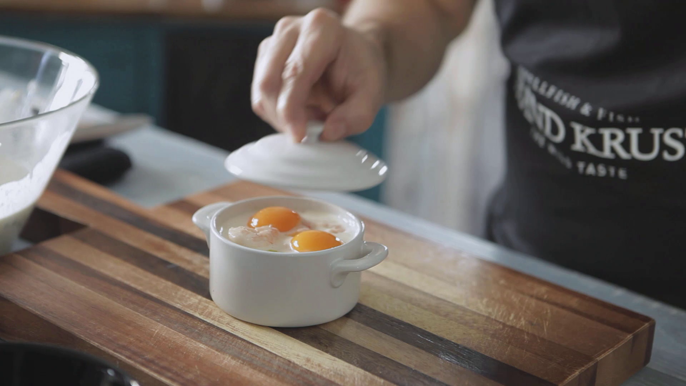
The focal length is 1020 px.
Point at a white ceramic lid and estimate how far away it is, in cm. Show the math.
Pixel: (307, 163)
Opposite edges: (227, 158), (387, 169)
Apparent size = sqrt((387 - 227)^2 + (169 - 158)^2) = 160 px
Real size ≈ 10.7 cm
Distance from the camera = focal length * real size / apparent size = 1020 * 10.7 / 160 = 68.2 cm
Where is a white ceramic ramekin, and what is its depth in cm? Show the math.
Pixel: (284, 272)
Opposite edges: (210, 258), (359, 279)
Apparent size = sqrt((359 - 210)^2 + (279 - 258)^2) = 150 px
Real size ≈ 10.0 cm
Distance from the camera = focal length * real size / apparent size = 1020 * 10.0 / 150 = 68.0 cm
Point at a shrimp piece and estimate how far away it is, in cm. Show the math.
Pixel: (254, 236)
Opposite edges: (228, 235), (278, 236)
Apparent size = sqrt((278 - 228)^2 + (236 - 235)^2) = 50 px
Real size ≈ 3.4 cm
Distance from the camera = focal length * real size / apparent size = 1020 * 3.4 / 50 = 69.4 cm
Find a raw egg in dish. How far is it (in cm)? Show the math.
Pixel: (314, 241)
Opposite edges: (291, 242), (342, 241)
Apparent size = sqrt((342 - 291)^2 + (242 - 241)^2) = 51 px
Real size ≈ 3.4 cm
Distance from the camera = focal length * real size / apparent size = 1020 * 3.4 / 51 = 68.0 cm
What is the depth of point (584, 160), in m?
0.89
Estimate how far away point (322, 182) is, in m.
0.66
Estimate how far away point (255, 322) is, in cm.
68.8
